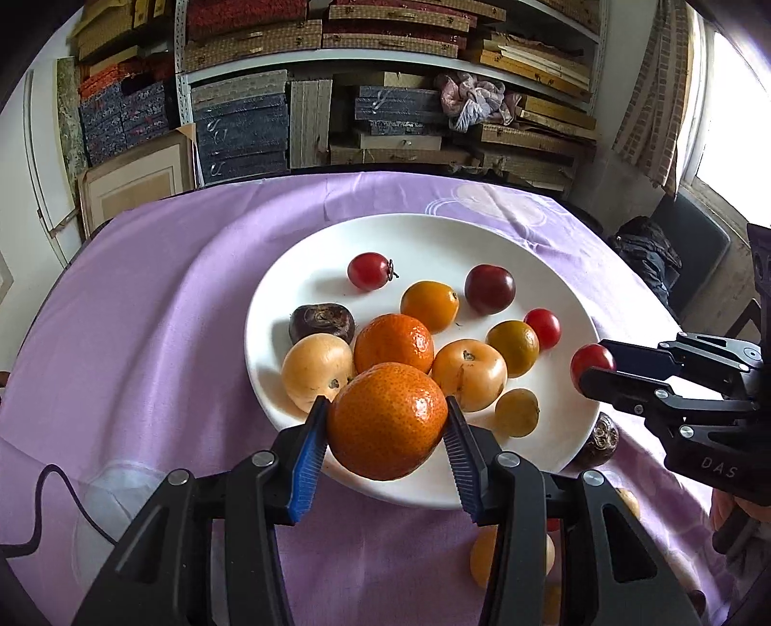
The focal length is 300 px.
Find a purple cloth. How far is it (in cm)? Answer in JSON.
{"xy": [145, 308], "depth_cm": 22.2}
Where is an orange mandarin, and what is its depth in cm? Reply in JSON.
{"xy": [387, 420], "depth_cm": 9.0}
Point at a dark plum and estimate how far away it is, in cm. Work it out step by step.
Location: (489, 289)
Opposite edges: (483, 264), (496, 313)
Apparent size = √((496 − 483)² + (313 − 264)²) = 51 px
Real size ≈ 3.9 cm
Depth = focal length × real size / apparent size = 300 × 3.9 / 51 = 22.9 cm
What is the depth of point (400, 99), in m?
0.925
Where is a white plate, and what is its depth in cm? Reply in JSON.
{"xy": [424, 487], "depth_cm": 12.2}
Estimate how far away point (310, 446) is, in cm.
8.5
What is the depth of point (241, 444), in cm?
14.6
